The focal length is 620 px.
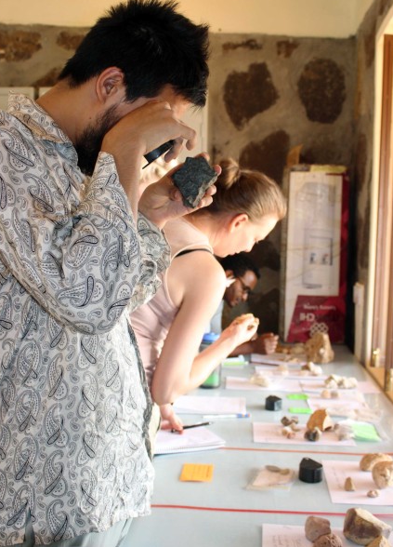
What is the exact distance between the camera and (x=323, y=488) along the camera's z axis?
1.42 metres

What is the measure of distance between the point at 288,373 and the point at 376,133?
1125mm

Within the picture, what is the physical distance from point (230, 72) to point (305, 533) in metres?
2.66

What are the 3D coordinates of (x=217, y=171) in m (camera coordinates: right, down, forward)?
(0.04, -0.21, 1.27)

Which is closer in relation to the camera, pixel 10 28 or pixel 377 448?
pixel 377 448

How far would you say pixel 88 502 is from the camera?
2.93 feet

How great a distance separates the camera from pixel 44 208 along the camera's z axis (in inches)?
32.9

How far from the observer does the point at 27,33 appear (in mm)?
3343

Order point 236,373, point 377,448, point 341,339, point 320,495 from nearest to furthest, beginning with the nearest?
point 320,495
point 377,448
point 236,373
point 341,339

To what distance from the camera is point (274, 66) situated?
332 centimetres

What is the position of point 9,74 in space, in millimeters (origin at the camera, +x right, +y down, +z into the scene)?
(-1002, -1064, 3353)

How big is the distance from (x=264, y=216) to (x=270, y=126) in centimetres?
171

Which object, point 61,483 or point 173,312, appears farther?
point 173,312

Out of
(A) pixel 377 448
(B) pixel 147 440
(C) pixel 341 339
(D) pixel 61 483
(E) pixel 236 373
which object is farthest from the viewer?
(C) pixel 341 339

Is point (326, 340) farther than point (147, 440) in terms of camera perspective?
Yes

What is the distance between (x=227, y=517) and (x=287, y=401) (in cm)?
87

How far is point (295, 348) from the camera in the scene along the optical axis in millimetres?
2886

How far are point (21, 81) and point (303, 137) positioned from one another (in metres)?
1.54

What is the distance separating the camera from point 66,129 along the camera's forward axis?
0.97m

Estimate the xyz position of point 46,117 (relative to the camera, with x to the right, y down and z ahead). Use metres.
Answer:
(-0.22, -0.23, 0.93)

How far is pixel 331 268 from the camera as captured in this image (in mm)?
3105

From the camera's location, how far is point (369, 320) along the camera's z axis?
2747 mm

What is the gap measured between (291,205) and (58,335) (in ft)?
7.70
